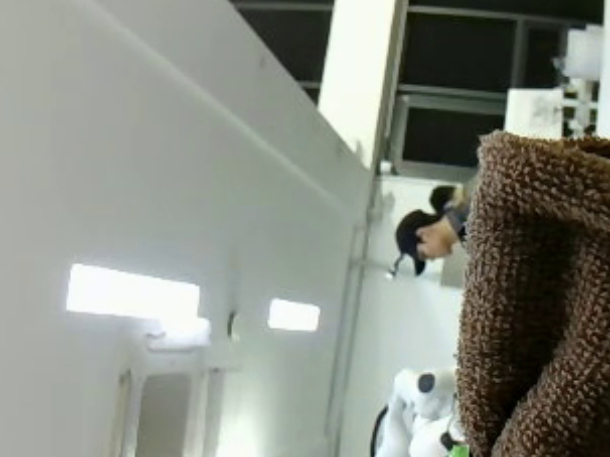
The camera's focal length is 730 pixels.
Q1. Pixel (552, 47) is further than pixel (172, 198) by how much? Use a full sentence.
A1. Along the depth axis, pixel (552, 47) lies beyond pixel (172, 198) by 2.84 meters.

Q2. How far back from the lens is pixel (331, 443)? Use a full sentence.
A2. The photo places pixel (331, 443) at a depth of 5.73 meters.

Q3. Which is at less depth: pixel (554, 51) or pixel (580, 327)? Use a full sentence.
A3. Of pixel (580, 327) and pixel (554, 51), the one nearer the lens is pixel (580, 327).

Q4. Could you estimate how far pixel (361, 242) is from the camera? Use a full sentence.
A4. Measured from the camera, pixel (361, 242) is 5.91 meters away.

